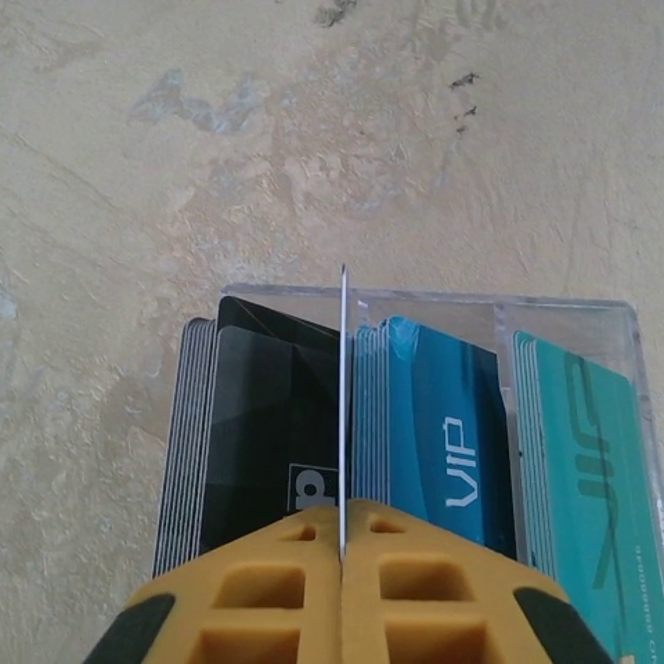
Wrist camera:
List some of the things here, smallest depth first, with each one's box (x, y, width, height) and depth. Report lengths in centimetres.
black card: [198, 297, 141, 256], 11.5 cm
blue VIP card: [353, 317, 162, 240], 12.1 cm

